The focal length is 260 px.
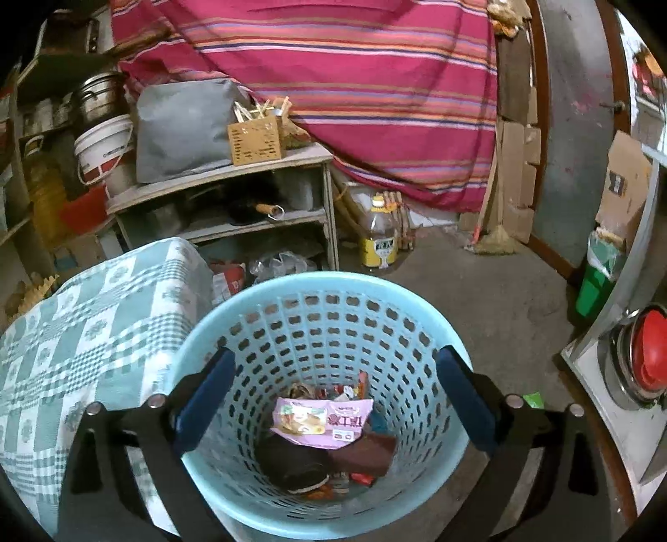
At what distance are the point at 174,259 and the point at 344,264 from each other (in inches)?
32.44

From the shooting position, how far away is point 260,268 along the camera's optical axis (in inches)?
36.26

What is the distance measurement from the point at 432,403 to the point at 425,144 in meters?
1.136

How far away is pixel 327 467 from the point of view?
242 mm

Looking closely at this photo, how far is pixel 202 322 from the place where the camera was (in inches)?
8.71

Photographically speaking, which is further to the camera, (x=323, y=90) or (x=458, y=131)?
(x=458, y=131)

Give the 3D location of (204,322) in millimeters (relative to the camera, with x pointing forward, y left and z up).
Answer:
(221, 124, -46)

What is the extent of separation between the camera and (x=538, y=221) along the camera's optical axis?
1.092 metres

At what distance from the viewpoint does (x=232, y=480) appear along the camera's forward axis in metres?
0.138

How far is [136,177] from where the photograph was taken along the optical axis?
776 millimetres

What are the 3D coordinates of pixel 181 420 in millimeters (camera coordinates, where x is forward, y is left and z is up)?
(60, 48, -46)

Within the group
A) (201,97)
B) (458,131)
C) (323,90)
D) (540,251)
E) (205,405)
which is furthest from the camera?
(540,251)

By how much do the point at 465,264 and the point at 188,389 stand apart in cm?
126.6

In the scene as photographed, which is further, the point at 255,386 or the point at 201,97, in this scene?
the point at 201,97

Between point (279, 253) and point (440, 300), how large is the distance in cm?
65.8

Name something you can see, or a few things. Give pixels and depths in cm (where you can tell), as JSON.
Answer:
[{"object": "light blue perforated basket", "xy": [325, 292], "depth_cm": 28.5}, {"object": "pink snack wrapper", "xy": [321, 421], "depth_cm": 27.1}, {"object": "small green scrap", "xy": [533, 400]}, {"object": "metal counter", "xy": [589, 356]}, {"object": "oil bottle", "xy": [379, 238], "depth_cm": 102.3}]

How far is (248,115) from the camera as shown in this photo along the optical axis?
59.1 cm

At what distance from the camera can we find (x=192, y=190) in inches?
31.23
